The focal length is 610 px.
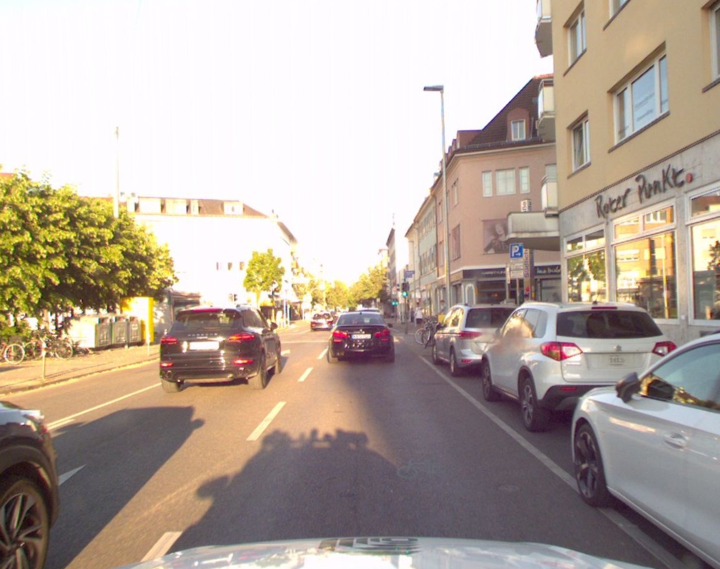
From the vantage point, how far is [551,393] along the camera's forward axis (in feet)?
22.5

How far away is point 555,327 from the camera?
285 inches

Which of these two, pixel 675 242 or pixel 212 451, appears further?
pixel 675 242

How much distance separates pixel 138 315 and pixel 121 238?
3.93m

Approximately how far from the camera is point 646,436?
3585 mm

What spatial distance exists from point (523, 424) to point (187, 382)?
250 inches

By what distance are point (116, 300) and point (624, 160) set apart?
2418 cm

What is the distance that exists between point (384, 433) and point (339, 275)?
68.7 meters

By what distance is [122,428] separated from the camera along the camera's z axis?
8.05 metres

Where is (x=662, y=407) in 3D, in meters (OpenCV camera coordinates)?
(1.78, 0.72, 3.54)

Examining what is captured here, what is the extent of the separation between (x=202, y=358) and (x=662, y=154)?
405 inches

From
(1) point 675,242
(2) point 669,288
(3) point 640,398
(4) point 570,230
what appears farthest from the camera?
(4) point 570,230

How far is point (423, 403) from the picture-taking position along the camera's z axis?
9.70 meters

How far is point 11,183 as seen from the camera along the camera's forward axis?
2339 cm

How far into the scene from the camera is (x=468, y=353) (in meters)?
13.0

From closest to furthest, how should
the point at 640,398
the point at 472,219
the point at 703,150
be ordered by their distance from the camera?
1. the point at 640,398
2. the point at 703,150
3. the point at 472,219

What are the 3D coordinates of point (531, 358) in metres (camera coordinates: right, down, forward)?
(2.09, 0.90, 7.35)

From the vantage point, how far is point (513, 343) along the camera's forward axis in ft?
27.1

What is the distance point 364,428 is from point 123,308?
84.7 feet

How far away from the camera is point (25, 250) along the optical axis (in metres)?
22.0

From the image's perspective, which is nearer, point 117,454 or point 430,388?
point 117,454

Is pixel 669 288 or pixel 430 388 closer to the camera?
pixel 430 388

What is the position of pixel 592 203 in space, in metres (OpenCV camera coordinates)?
(6.39, -2.18, 16.80)
